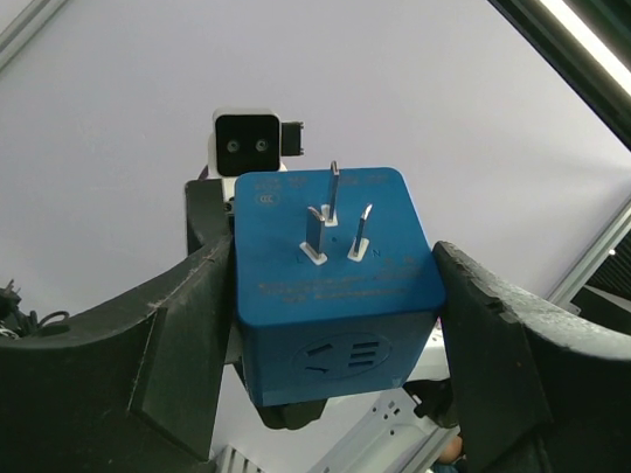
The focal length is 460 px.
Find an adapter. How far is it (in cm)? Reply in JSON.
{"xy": [334, 276], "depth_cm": 13.0}
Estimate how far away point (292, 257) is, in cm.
13.2
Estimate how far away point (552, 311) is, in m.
0.091
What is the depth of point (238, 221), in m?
0.140
